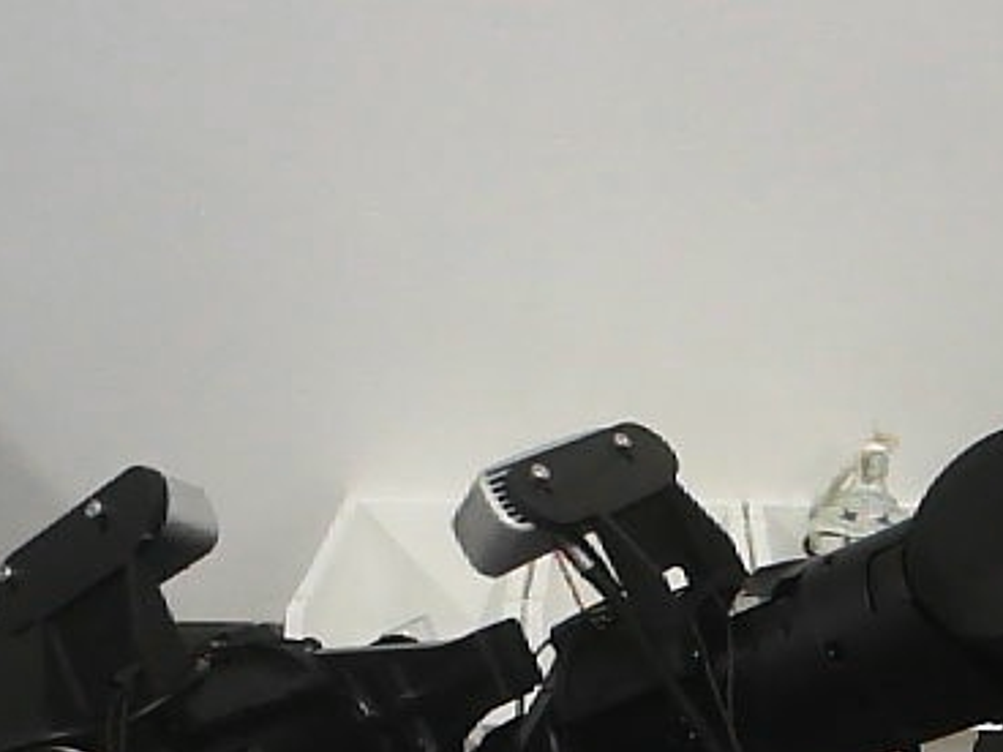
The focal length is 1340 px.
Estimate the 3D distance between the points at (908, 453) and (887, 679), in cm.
72.1
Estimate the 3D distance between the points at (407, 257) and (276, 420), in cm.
16.5
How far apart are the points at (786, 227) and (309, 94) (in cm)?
34.8
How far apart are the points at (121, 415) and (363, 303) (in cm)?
21.6
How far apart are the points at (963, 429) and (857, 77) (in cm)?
26.9
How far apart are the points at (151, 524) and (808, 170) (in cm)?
70.4
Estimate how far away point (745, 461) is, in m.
1.040
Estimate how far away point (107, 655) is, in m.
0.363
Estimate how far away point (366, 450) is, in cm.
103.7
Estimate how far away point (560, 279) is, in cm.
98.5
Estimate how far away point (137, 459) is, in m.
1.052
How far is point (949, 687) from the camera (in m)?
0.327
